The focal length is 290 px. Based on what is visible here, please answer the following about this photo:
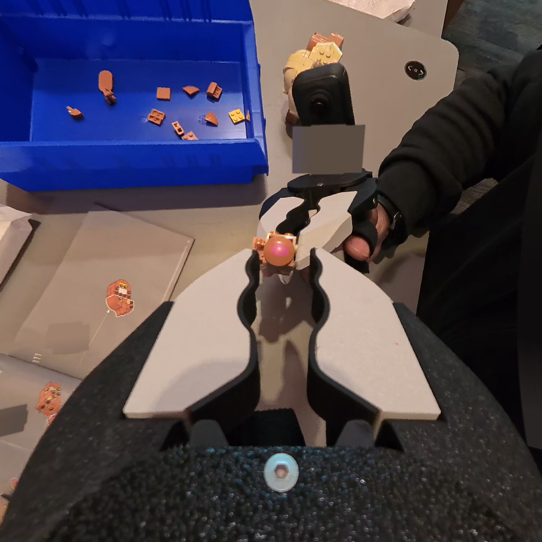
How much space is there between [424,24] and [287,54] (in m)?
0.349

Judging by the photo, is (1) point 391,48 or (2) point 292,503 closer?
(2) point 292,503

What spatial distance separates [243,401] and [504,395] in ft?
0.839

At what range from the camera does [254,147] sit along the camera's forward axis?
0.929ft

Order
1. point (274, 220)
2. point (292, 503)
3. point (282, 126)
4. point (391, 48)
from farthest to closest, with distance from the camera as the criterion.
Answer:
1. point (391, 48)
2. point (282, 126)
3. point (274, 220)
4. point (292, 503)

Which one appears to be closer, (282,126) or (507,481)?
(507,481)

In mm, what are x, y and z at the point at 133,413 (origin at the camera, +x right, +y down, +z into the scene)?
(-29, 31, 63)

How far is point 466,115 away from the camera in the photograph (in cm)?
32.0

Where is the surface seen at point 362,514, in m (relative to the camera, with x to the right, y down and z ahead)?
(0.014, 0.038, 0.043)

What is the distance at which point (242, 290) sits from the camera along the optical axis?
3.90 inches

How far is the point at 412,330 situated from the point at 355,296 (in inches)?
0.82

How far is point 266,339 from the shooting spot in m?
0.334

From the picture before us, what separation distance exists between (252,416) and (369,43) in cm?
54.8

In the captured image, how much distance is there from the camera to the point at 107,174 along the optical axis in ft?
1.071

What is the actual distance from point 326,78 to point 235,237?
0.641 feet

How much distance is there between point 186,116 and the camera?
388mm

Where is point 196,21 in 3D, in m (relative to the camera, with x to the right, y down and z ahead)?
(-0.089, -0.303, 0.363)

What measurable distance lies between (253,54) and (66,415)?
416 mm

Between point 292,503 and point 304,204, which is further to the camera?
point 304,204

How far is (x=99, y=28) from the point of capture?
364mm

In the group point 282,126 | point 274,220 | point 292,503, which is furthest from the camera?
point 282,126

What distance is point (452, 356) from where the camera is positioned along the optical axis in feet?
0.238

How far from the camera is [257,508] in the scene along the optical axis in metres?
0.044
